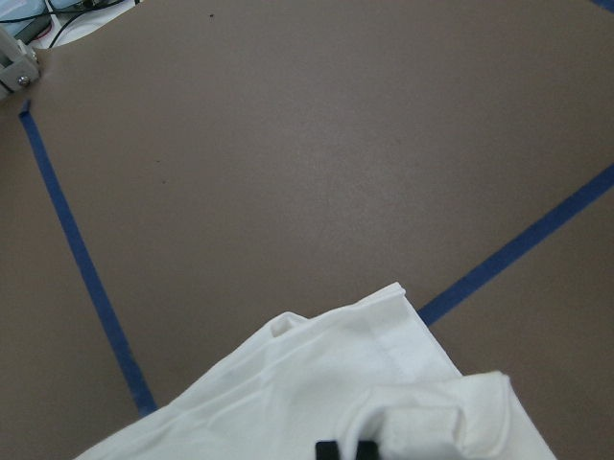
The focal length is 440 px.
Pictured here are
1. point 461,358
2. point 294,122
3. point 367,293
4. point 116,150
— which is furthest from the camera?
point 116,150

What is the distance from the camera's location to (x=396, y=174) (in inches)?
11.13

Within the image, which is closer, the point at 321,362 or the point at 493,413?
the point at 493,413

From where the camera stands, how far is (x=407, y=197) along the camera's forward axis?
0.897 feet

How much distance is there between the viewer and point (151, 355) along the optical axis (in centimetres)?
26.1

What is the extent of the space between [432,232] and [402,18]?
190 millimetres

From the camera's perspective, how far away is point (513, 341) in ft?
0.732

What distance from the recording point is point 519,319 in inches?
8.96

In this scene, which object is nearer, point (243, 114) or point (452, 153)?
point (452, 153)

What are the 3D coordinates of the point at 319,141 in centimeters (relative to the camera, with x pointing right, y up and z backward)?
(0.8, 6.1, -30.9)

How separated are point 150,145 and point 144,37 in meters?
0.134

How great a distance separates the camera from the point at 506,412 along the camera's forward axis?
162 millimetres

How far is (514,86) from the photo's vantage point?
29.6 cm

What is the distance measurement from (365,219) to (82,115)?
0.267 metres

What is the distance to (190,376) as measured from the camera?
0.819 feet

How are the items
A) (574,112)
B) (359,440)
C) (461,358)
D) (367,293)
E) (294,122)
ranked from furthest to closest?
(294,122), (574,112), (367,293), (461,358), (359,440)

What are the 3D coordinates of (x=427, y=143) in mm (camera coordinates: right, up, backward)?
(78, 56, -290)

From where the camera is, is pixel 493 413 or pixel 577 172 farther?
pixel 577 172

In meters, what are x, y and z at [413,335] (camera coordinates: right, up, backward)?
(0.054, -0.056, -0.230)

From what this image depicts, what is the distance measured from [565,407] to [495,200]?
11.5 centimetres

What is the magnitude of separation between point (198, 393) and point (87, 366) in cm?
7.7

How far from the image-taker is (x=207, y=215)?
300mm

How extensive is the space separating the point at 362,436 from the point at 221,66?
312 millimetres
